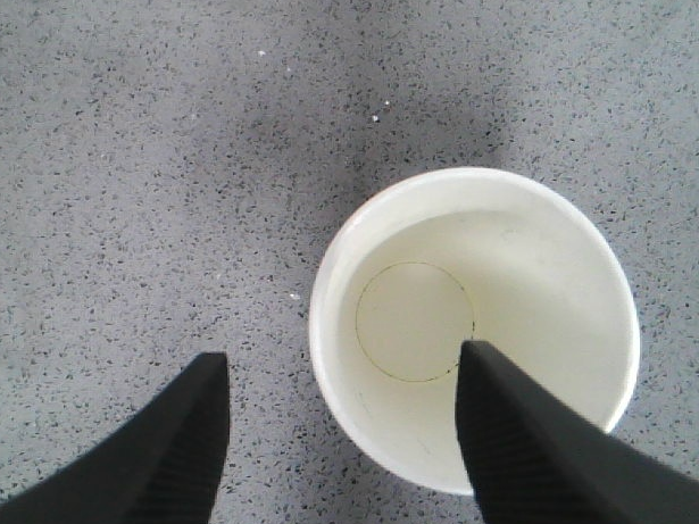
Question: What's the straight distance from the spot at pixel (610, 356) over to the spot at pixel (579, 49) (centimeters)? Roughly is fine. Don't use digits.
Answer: twenty centimetres

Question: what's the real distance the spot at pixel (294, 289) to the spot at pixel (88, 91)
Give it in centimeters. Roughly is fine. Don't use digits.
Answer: fifteen centimetres

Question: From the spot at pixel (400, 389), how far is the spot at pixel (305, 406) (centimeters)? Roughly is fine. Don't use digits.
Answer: five centimetres

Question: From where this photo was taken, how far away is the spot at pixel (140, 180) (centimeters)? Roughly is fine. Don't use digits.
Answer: twenty-nine centimetres

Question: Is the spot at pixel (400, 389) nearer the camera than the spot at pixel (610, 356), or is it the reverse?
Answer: the spot at pixel (610, 356)

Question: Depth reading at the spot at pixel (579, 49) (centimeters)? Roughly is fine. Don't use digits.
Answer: thirty centimetres

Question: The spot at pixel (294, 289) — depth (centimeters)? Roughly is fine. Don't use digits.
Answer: twenty-eight centimetres

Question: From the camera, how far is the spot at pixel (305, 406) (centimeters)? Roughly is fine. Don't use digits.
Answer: twenty-seven centimetres

